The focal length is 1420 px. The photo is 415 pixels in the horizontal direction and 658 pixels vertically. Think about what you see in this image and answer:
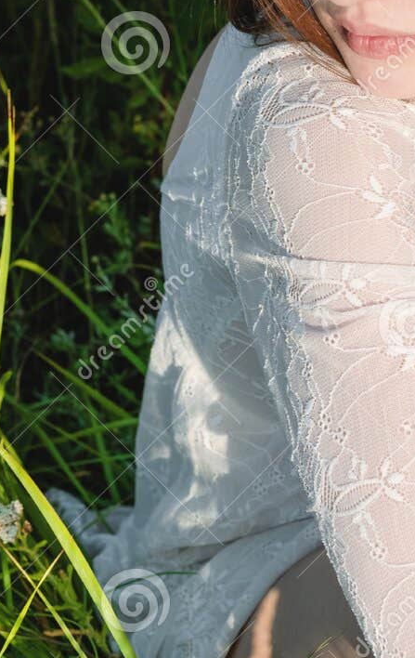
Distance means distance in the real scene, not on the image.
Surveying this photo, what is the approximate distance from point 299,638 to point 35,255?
1270mm

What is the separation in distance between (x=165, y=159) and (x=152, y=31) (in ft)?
2.10

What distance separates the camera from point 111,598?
2024mm

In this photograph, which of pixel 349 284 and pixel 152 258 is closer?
pixel 349 284

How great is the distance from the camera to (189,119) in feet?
6.44

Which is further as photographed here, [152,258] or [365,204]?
[152,258]

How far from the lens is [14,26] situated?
301 centimetres

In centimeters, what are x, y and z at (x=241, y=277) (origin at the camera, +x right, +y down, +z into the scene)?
(4, -6, 169)

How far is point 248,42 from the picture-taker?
5.89ft

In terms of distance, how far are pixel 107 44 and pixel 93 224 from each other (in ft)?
1.13

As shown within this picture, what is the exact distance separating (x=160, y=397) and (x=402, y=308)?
2.20 ft

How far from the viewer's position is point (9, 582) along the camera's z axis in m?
1.83

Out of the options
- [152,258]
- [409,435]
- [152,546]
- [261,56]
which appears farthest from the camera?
[152,258]

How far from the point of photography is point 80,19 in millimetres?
2660

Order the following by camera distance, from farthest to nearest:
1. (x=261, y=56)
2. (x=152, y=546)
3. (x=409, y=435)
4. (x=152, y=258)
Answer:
(x=152, y=258) → (x=152, y=546) → (x=261, y=56) → (x=409, y=435)

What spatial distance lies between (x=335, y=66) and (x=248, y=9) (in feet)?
0.63

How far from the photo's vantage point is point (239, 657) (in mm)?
1757

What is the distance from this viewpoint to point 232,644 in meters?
1.80

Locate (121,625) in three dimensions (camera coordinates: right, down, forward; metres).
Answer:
(-0.12, 0.41, 1.96)

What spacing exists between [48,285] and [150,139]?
0.34 metres

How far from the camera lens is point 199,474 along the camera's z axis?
196 centimetres

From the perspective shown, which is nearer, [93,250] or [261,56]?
[261,56]

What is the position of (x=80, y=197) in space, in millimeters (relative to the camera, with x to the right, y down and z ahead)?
(-237, -243, 2725)
